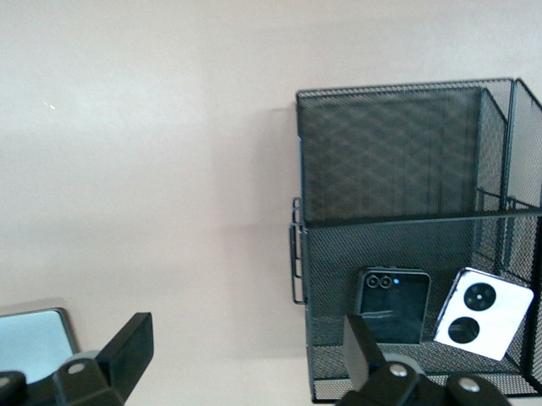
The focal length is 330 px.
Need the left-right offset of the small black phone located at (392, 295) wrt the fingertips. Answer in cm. 14.8 right
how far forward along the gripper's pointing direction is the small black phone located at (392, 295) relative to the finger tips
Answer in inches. 7.8
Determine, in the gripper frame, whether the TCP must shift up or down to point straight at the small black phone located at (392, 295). down
